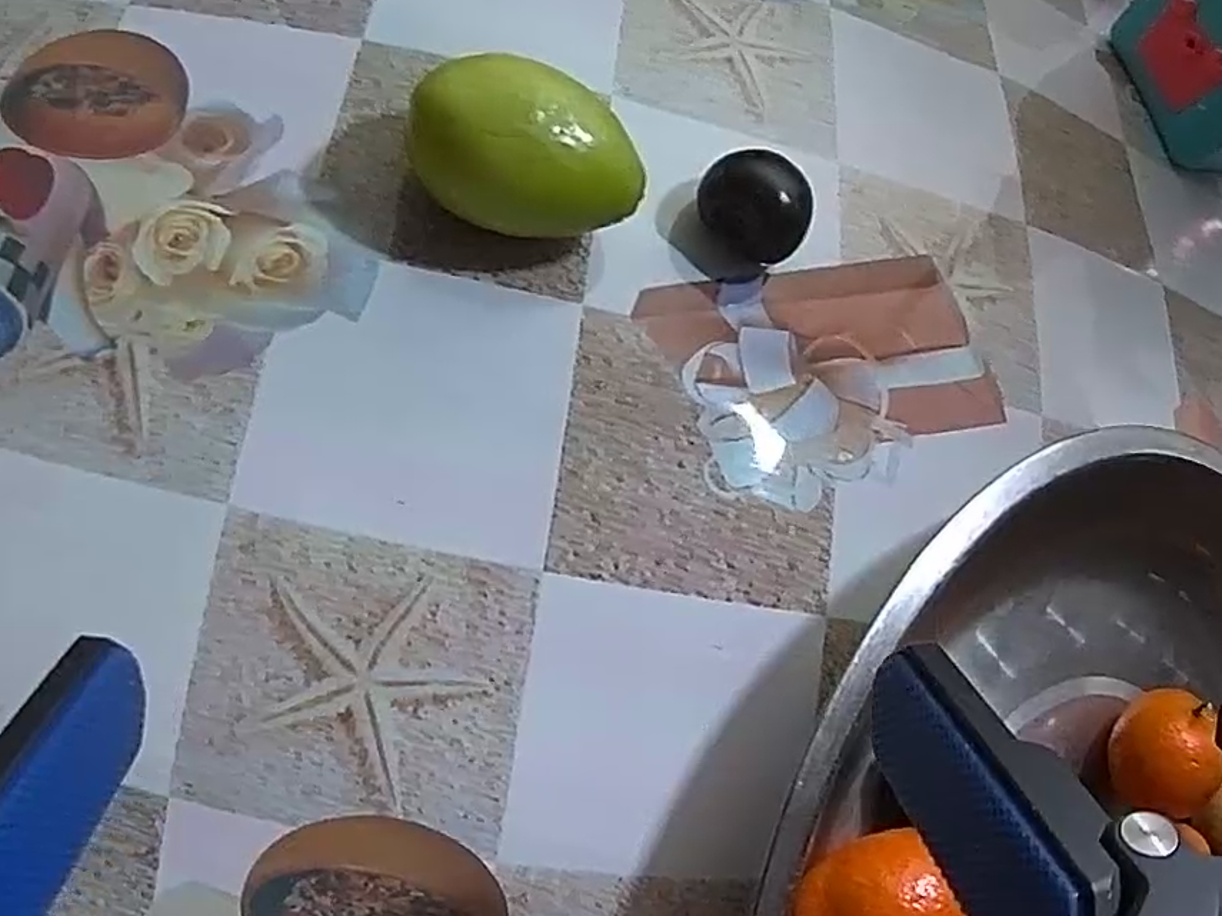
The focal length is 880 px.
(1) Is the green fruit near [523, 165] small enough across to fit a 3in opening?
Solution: yes
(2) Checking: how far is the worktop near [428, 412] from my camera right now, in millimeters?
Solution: 189mm
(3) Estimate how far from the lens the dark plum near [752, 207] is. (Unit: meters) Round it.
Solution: 0.20m
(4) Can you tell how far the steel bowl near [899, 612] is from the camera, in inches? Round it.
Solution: 6in
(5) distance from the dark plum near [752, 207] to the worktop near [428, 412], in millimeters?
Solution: 89mm
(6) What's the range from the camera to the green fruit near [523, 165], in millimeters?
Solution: 178mm
